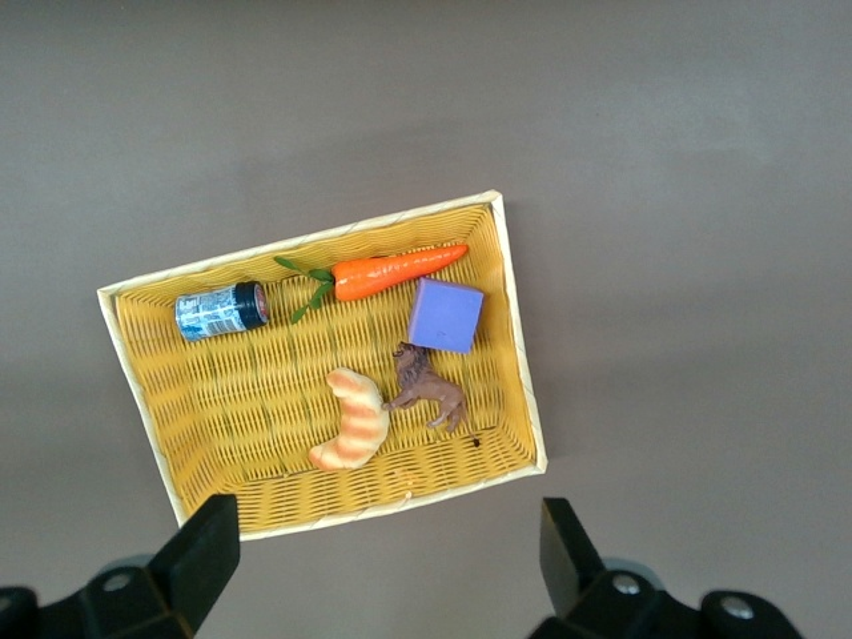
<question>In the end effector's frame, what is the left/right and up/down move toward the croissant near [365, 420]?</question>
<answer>Left: 5.3 centimetres, down: 8.9 centimetres.</answer>
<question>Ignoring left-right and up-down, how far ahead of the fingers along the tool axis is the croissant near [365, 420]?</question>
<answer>Around 37.5 centimetres.</answer>
